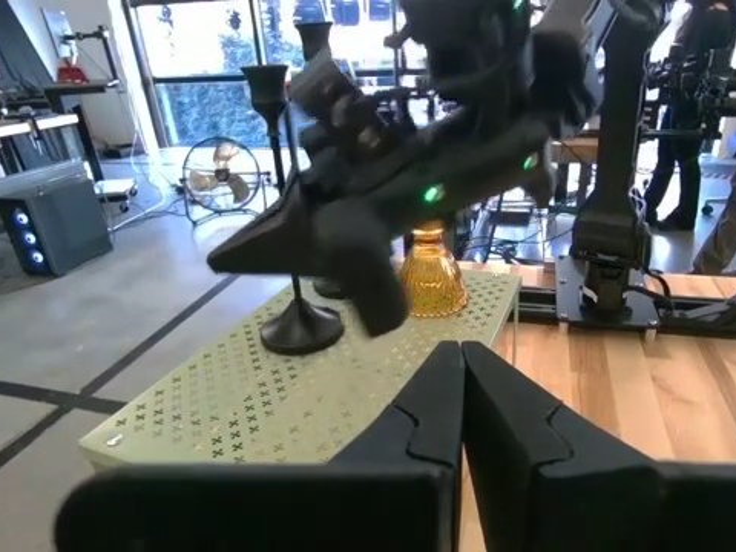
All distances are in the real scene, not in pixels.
The estimated distance from the spot at [117, 307] to the spot at [31, 308] is 0.50 m.
The real-world distance between the spot at [68, 451] and the spot at [5, 417] is approximately 0.41 m.
Comparing the spot at [5, 417] and the spot at [23, 103], the more distant object is the spot at [23, 103].
In this photo, of the spot at [16, 365] and the spot at [68, 451], the one closer to the camera is the spot at [68, 451].
The Euclidean distance from the spot at [32, 216] to the spot at [16, 365] measures 1.13 m.
The depth at the spot at [31, 308] is 2.90 m.
